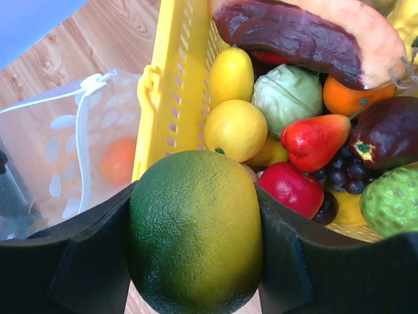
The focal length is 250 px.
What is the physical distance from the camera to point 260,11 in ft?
1.039

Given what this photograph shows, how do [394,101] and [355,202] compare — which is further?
[355,202]

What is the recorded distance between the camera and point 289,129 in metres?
0.298

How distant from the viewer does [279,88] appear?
0.317 m

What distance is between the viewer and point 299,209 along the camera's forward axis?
0.948 feet

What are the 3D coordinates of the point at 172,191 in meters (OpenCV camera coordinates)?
(-0.014, 0.014, 0.099)

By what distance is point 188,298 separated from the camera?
0.294ft

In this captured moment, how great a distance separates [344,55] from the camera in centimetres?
26.8

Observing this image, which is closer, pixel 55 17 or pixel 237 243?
pixel 237 243

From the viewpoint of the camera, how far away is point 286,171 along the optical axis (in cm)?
30.6

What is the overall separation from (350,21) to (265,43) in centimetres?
9.5

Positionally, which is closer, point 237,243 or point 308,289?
point 308,289

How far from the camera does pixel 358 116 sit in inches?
11.73

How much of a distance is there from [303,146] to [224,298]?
0.224 meters

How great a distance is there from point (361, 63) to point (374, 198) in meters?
0.140

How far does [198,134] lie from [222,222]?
241 mm

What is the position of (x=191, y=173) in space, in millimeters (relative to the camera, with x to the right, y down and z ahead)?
(-6, 7, 104)
